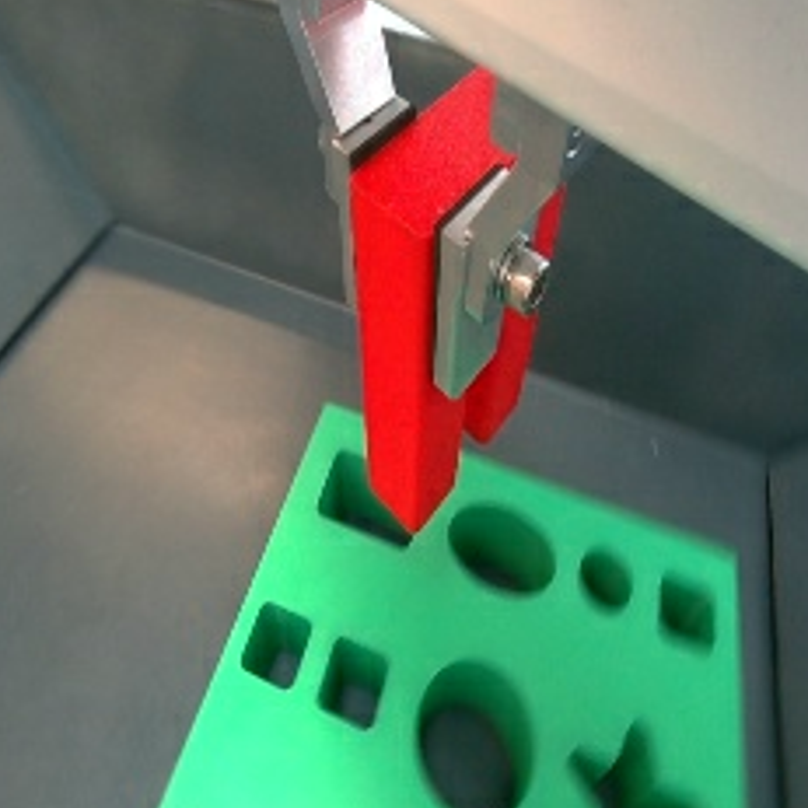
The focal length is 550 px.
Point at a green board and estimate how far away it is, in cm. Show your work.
Location: (589, 652)
Edges: (229, 645), (736, 645)
Apparent span = 736 - 229 = 507 px
True span: about 24.0 cm
Depth = focal length * true span / apparent span = 550 * 24.0 / 507 = 26.0 cm
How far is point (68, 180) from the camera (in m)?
0.46
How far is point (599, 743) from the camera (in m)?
0.24
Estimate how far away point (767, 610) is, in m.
0.32
